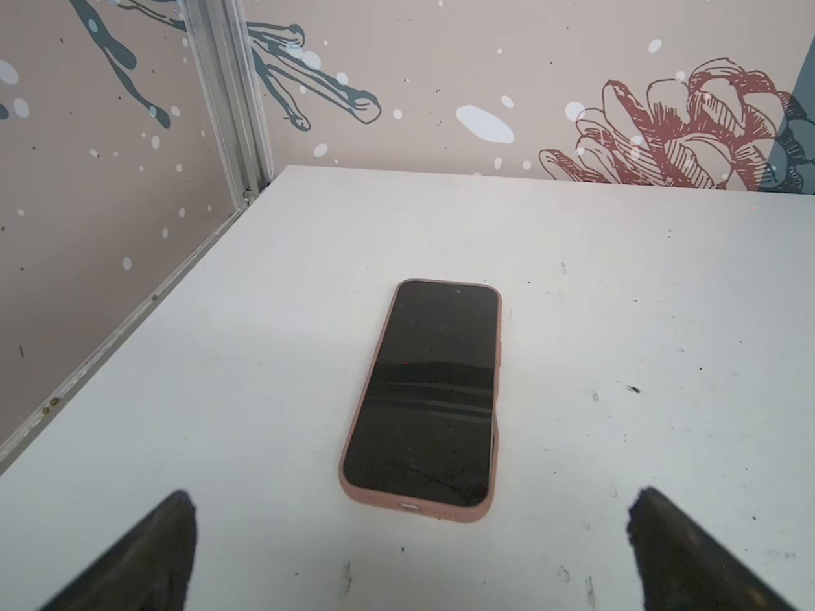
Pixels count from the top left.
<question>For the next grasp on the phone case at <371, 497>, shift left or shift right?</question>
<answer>left</answer>
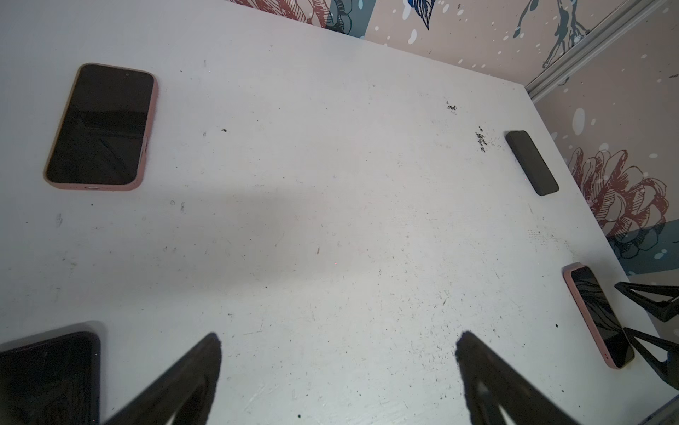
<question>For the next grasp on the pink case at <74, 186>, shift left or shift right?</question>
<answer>left</answer>
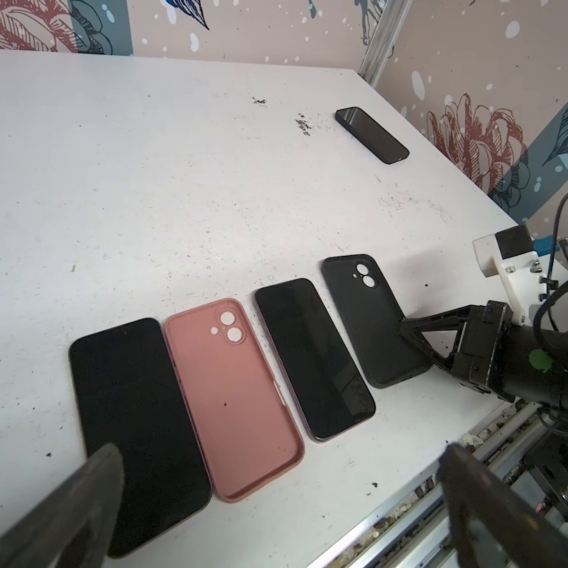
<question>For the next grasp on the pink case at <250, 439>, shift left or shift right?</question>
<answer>left</answer>
